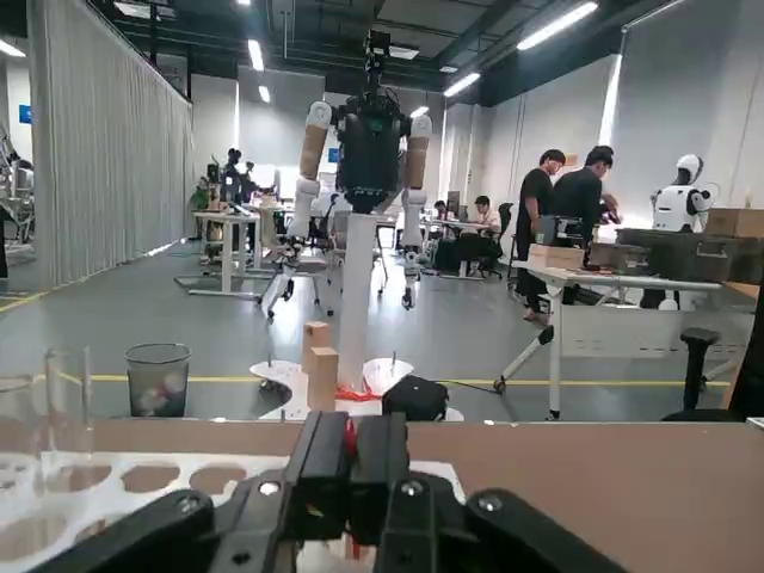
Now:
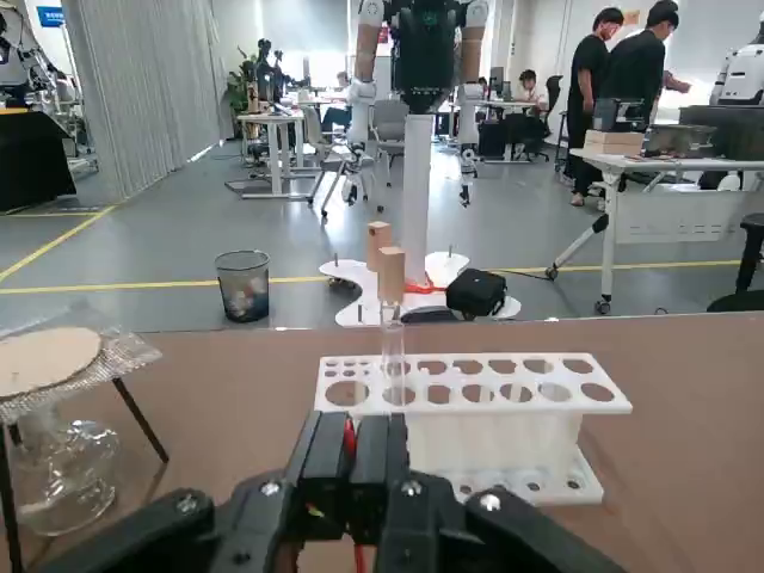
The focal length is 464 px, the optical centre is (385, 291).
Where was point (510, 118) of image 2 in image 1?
[465, 237]
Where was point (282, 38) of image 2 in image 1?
[256, 152]
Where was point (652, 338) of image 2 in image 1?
[578, 450]
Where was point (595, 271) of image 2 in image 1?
[543, 386]
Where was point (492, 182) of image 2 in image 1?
[446, 294]
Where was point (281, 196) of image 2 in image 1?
[229, 294]
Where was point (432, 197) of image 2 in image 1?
[386, 305]
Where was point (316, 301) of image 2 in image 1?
[242, 404]
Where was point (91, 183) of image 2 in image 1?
[31, 268]
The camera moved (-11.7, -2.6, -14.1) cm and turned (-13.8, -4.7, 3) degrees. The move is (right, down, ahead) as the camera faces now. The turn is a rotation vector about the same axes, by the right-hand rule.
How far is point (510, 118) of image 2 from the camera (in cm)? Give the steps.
In image 1: (465, 237)
Lens distortion: small
Corrected for the turn = (465, 237) rotated by (13.8, 4.7, -3) degrees = (505, 110)
Parallax in y = 110 - 118 = -8 px, too small to triangulate
Depth ≈ 630.4 cm
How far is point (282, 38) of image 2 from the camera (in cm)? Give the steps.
In image 1: (256, 152)
Lens distortion: small
Corrected for the turn = (256, 152) rotated by (13.8, 4.7, -3) degrees = (274, 30)
Parallax in x = 274 - 282 = -8 px, too small to triangulate
Depth ≈ 664.2 cm
